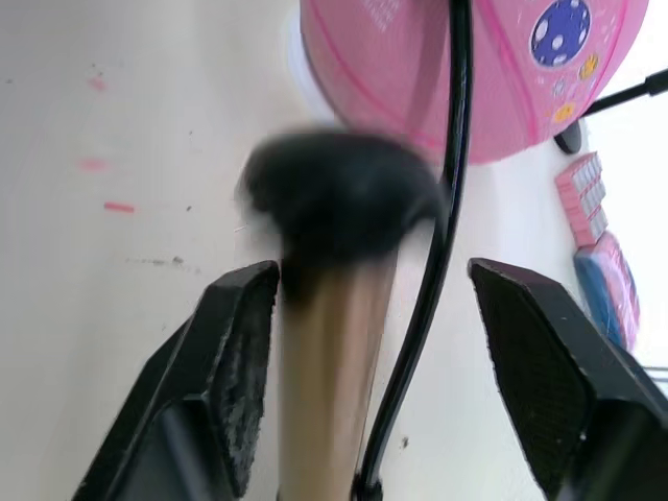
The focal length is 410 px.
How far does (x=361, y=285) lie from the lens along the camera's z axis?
0.09 m

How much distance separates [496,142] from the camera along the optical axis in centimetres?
20.8

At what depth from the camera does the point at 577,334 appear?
0.212 feet

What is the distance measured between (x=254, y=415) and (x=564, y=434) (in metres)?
0.05

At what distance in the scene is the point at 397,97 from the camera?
0.20 metres

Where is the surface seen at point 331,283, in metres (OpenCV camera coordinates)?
(-0.001, 0.008, 0.089)

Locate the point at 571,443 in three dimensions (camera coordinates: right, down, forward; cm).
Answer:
(3.6, 3.0, 6.2)

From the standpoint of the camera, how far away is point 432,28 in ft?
0.55

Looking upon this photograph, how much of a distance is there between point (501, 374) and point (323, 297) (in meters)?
0.04

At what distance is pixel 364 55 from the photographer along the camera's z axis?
0.19 meters

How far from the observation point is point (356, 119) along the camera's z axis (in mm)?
224

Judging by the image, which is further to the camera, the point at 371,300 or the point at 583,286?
the point at 583,286

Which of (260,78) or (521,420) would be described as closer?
(521,420)

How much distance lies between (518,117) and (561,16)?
44mm

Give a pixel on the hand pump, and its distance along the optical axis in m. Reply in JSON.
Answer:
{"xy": [335, 313], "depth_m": 0.092}

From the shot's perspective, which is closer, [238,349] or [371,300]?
[238,349]

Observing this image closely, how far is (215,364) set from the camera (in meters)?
0.06
